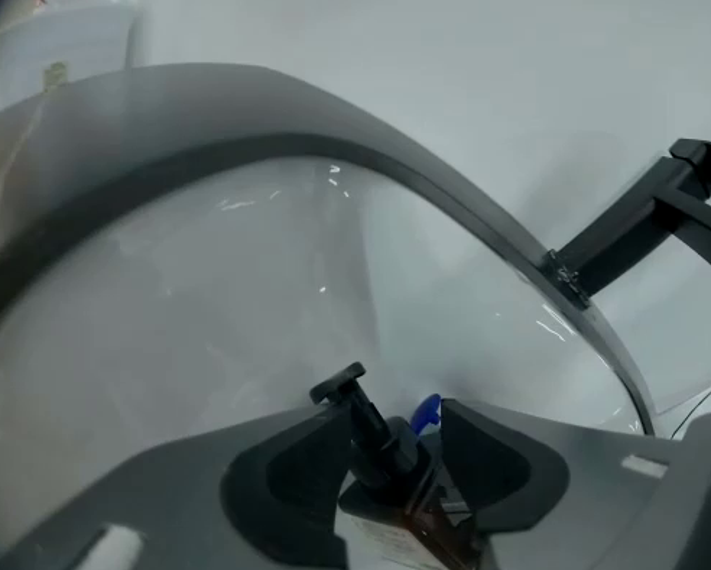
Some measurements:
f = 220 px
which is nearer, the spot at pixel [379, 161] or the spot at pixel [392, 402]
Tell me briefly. That's the spot at pixel [379, 161].
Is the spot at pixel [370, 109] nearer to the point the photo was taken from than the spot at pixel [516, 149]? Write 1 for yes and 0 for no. 0
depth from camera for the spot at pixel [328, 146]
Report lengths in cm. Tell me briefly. About 11.8 centimeters from the camera.
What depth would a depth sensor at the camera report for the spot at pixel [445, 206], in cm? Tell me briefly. 12.6 centimeters or so.
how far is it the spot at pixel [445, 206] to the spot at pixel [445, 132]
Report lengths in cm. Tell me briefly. Estimated: 11.5 centimeters.
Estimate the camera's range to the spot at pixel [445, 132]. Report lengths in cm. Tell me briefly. About 17.7 centimeters from the camera.
